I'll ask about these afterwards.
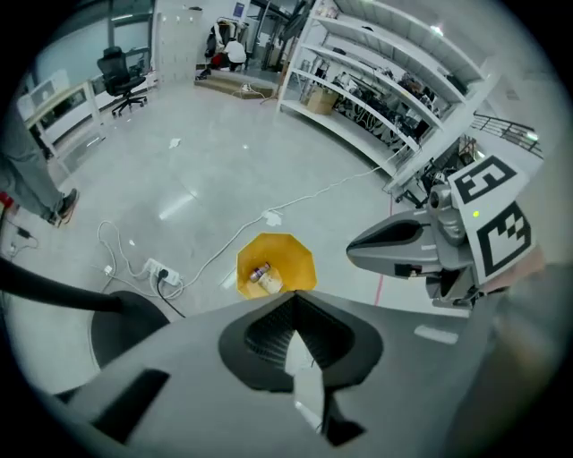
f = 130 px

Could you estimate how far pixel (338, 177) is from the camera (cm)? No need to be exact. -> 120
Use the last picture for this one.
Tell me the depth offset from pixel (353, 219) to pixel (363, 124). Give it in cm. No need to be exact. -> 70
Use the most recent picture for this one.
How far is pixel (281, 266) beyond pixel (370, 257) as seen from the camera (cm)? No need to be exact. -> 46
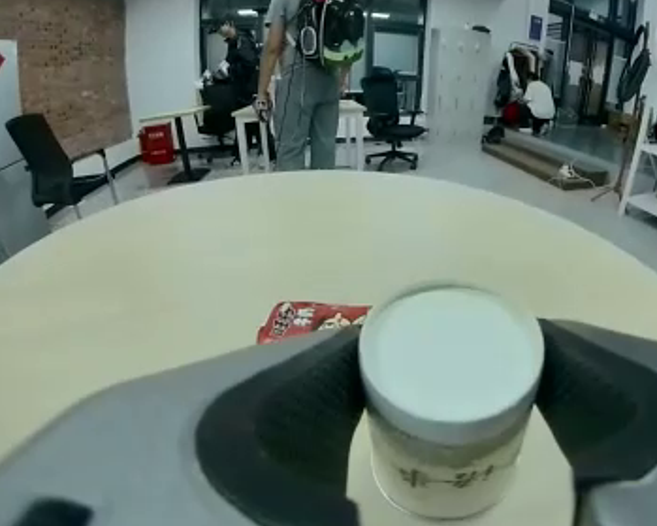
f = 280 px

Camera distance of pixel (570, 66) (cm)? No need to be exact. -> 320
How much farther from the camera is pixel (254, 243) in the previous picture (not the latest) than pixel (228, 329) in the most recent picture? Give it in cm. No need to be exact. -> 11
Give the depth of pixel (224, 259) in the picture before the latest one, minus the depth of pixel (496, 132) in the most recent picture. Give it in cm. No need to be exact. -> -315
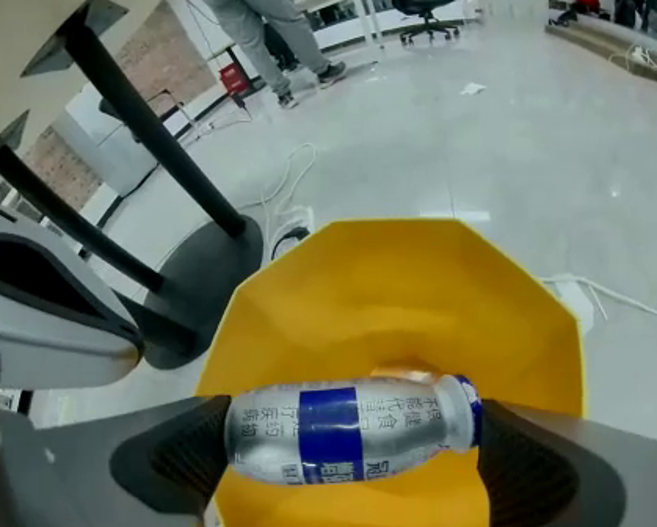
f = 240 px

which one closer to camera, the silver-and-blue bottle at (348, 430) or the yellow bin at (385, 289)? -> silver-and-blue bottle
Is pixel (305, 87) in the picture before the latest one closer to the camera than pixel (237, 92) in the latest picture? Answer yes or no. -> yes
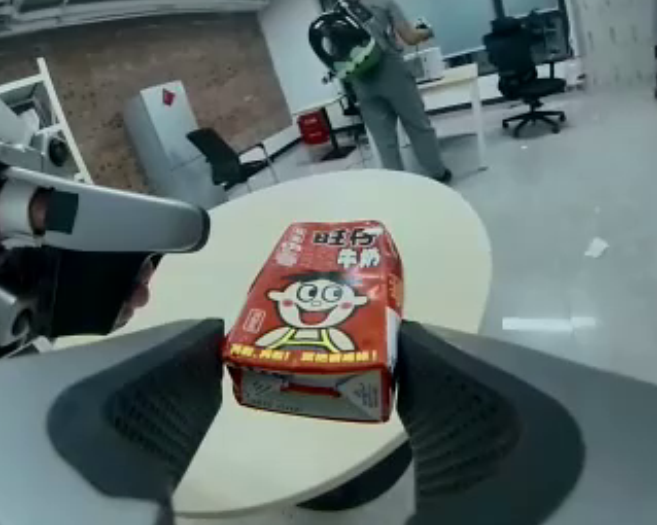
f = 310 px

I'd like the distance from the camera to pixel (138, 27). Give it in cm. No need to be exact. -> 260
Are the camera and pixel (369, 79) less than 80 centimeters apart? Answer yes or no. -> no
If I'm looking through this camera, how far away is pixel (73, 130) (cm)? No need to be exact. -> 232
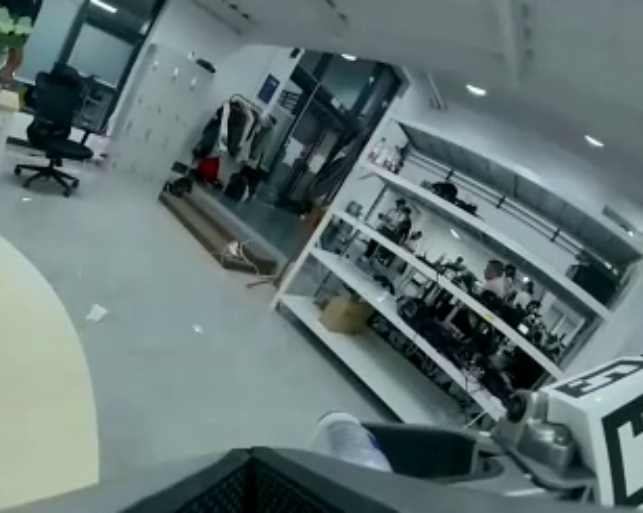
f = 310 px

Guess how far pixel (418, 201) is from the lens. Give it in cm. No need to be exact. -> 277
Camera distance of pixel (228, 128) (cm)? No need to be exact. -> 474
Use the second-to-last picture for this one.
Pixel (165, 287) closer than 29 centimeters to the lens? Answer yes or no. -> no
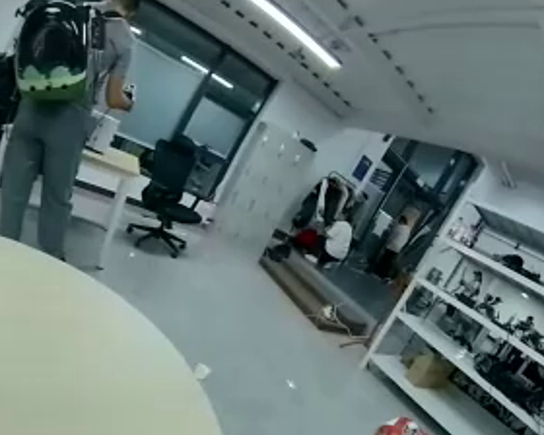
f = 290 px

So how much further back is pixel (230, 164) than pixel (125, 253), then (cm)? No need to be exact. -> 233
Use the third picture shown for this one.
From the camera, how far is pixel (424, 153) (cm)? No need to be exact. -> 67
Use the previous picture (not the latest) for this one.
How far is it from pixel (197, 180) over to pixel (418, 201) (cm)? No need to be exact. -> 357
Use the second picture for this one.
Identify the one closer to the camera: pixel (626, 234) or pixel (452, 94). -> pixel (626, 234)
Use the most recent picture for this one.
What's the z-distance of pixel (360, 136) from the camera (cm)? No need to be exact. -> 549
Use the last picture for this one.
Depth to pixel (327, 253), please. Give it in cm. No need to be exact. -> 494
